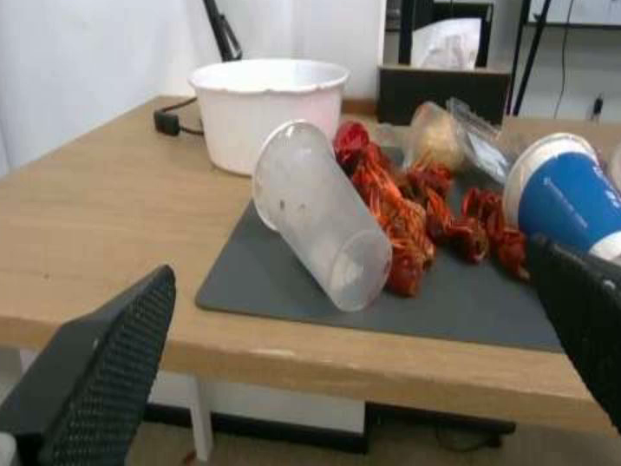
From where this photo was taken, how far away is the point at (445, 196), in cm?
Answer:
46.0 cm
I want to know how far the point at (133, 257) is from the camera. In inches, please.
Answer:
15.2 in
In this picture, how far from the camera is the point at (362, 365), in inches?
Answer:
11.0 in
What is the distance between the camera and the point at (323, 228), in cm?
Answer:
31.1 cm
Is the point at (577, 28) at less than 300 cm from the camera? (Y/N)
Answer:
Y
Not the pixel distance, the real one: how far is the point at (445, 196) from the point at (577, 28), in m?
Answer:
2.465 m
